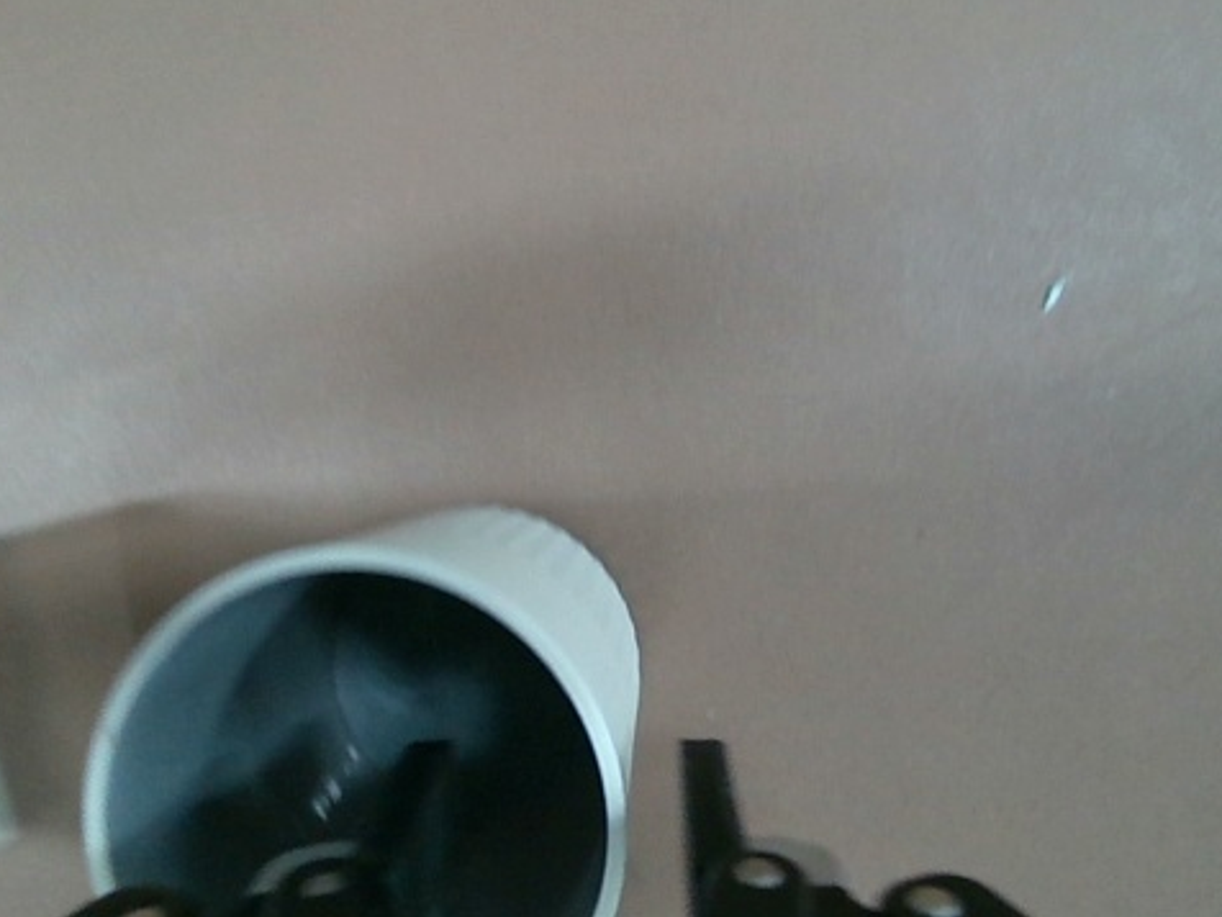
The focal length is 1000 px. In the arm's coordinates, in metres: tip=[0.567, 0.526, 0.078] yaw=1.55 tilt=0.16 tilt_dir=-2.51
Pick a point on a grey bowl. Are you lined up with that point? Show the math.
Grey bowl: pixel (532, 756)
Where the gripper would land: (616, 674)
Error right in the picture ≈ -0.017 m
Error up in the picture ≈ -0.014 m
Picture right, in the arm's axes = (cos(yaw), sin(yaw)) = (cos(1.55), sin(1.55)) = (0.021, 1.000)
Picture up, in the arm's axes = (-sin(yaw), cos(yaw)) = (-1.000, 0.021)
Move = error right * picture right + error up * picture up = -0.017 * (0.021, 1.000) + (-0.014) * (-1.000, 0.021) = (0.014, -0.017) m
Goal = tip + move = (0.567, 0.526) + (0.014, -0.017) = (0.581, 0.509) m
Length of the move = sqrt(0.014^2 + (-0.017)^2) = 0.022 m
Lined up (within 0.02 m)? 0.022 >= 0.02, so no
